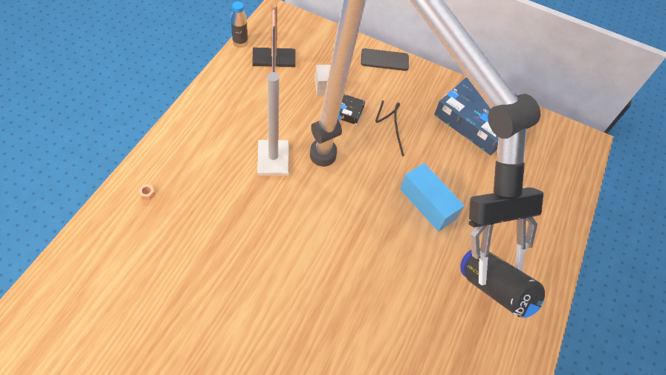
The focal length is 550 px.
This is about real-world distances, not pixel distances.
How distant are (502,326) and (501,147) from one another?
0.539 m

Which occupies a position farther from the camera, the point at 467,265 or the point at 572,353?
the point at 572,353

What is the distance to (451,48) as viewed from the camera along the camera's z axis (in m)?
0.821

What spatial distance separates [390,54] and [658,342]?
4.566 feet

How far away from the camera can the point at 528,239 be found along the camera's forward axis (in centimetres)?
91.1

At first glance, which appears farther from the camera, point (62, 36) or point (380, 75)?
point (62, 36)

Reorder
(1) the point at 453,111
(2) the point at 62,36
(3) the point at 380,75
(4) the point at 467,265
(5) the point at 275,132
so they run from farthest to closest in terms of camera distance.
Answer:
(2) the point at 62,36 → (3) the point at 380,75 → (1) the point at 453,111 → (5) the point at 275,132 → (4) the point at 467,265

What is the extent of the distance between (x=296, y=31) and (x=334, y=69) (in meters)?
0.604

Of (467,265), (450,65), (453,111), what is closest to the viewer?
(467,265)

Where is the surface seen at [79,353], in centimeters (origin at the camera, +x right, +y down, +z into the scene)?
(-51.0, 33.3, 110.1)

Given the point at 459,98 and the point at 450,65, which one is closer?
the point at 459,98

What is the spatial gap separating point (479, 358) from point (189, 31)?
1990 millimetres

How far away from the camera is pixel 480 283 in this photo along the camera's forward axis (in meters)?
0.900

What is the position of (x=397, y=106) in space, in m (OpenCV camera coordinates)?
(0.178, -0.224, 1.517)

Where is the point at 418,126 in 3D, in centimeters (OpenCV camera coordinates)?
(23.5, -16.8, 149.5)

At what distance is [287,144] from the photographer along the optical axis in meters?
1.403

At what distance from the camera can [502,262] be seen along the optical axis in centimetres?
91.0

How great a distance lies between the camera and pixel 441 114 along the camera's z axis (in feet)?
4.914

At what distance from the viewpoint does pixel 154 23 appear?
253.2 centimetres

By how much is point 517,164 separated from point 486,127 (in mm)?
626

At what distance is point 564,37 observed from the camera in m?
1.526

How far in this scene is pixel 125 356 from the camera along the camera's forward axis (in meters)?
1.105

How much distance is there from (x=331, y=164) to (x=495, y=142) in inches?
16.90
